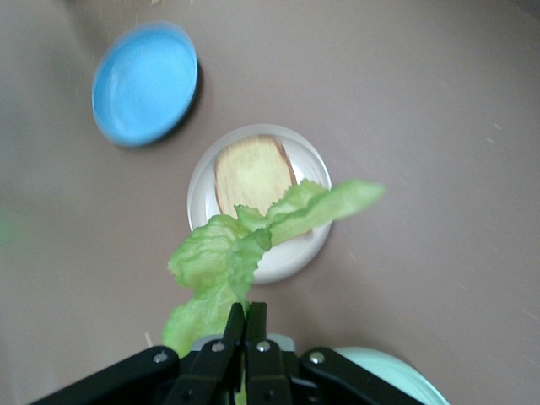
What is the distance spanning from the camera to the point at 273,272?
16.39 inches

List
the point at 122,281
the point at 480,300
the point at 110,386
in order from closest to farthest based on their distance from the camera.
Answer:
1. the point at 110,386
2. the point at 480,300
3. the point at 122,281

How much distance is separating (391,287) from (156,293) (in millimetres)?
319

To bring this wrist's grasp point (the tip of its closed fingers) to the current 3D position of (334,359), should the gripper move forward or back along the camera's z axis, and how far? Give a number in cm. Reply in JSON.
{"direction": "back", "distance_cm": 5.6}

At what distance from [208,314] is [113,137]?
17.67 inches

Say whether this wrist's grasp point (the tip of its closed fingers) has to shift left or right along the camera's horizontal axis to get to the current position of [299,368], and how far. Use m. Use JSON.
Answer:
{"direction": "right", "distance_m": 0.020}

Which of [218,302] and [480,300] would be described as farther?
[480,300]

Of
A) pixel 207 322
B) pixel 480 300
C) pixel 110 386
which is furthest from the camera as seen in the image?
pixel 480 300

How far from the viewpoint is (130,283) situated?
483mm

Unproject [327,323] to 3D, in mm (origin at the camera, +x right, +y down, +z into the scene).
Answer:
(67, 145, 394)

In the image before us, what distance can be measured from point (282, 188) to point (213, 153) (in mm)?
114

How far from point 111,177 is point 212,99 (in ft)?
0.683

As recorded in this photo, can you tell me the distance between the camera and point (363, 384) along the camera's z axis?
0.096m

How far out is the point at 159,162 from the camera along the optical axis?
508mm

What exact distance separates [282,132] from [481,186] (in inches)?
9.95

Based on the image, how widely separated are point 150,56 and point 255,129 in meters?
0.251

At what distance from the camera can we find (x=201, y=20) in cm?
53.6

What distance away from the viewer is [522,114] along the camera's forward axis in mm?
375

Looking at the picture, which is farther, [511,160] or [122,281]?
[122,281]

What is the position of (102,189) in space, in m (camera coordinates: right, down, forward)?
(-0.277, -0.024, 0.530)

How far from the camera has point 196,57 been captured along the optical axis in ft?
1.722

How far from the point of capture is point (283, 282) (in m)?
0.420

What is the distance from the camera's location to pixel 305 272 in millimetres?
414

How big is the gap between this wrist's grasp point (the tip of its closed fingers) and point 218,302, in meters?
0.019

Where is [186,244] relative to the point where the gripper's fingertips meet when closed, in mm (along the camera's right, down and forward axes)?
(-39, -36, 25)

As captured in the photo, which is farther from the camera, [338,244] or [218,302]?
[338,244]

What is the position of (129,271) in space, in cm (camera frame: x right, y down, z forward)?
(-21.4, 10.1, 48.8)
